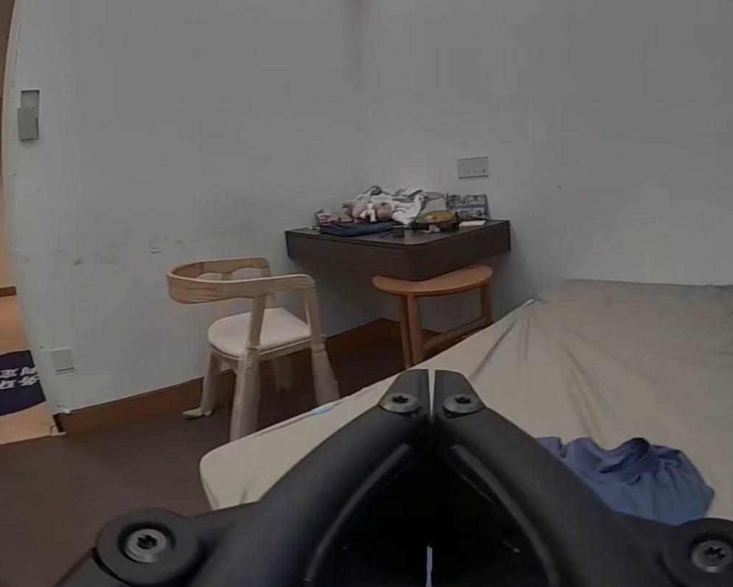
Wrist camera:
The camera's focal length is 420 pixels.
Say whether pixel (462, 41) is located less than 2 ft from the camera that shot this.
no
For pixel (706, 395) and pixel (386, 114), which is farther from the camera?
pixel (386, 114)
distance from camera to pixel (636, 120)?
3.9 ft
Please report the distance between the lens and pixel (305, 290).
4.7 ft
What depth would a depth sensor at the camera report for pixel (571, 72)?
4.3 ft
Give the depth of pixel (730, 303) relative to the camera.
3.2 ft
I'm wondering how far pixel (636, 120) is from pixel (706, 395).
3.4 ft
